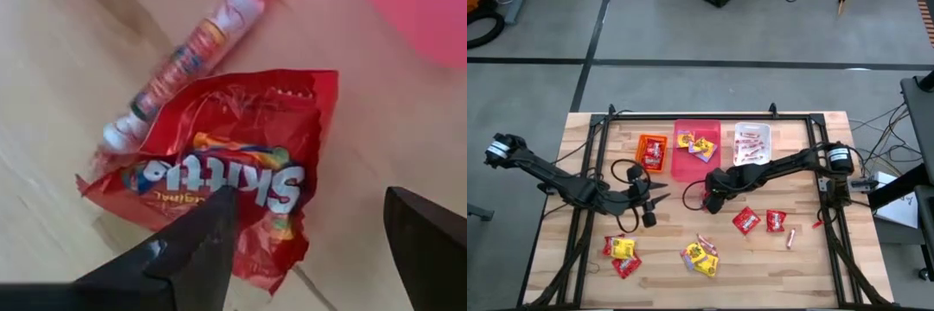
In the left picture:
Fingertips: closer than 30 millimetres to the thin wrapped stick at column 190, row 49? No
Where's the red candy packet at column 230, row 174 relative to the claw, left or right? Left, I think.
